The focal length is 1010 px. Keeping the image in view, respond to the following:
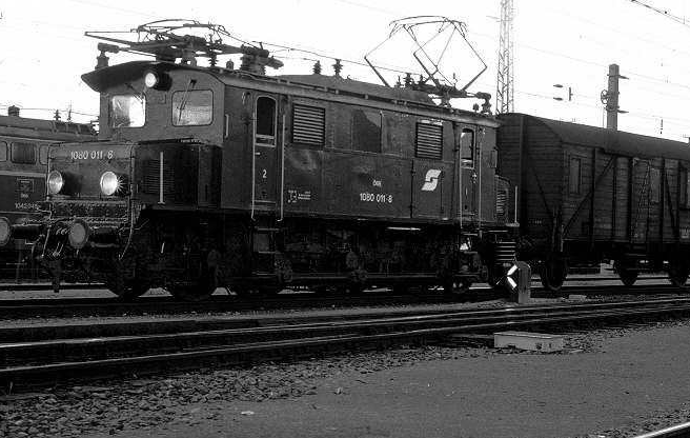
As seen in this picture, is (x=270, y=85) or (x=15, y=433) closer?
(x=15, y=433)

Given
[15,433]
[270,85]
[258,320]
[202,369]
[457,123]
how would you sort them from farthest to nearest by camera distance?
[457,123] → [270,85] → [258,320] → [202,369] → [15,433]

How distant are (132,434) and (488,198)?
1533 centimetres

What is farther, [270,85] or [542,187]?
[542,187]

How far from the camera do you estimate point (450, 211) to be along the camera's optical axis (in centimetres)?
2022

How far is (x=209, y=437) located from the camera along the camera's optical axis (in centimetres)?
686

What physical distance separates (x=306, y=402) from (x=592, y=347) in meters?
5.52

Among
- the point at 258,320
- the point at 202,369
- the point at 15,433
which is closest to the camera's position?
the point at 15,433

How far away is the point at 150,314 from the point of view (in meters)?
14.6

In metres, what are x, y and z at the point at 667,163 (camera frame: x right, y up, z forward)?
(8.66, 1.48, 27.25)

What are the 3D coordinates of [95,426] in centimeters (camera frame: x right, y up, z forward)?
(-173, -144, 705)

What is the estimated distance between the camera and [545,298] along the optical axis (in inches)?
857

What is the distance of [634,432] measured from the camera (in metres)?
7.21

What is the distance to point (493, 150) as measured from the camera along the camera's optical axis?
21658 millimetres

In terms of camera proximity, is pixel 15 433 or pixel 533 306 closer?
pixel 15 433

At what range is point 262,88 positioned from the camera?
651 inches

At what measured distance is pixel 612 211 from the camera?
82.3ft

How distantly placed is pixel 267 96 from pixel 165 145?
2.08 metres

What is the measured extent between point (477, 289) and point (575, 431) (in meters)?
15.7

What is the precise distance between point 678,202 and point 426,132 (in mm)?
10780

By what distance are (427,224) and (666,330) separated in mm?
5660

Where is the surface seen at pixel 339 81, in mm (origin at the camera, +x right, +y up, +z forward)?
(-103, 2455, 18123)

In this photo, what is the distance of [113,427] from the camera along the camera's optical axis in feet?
22.9
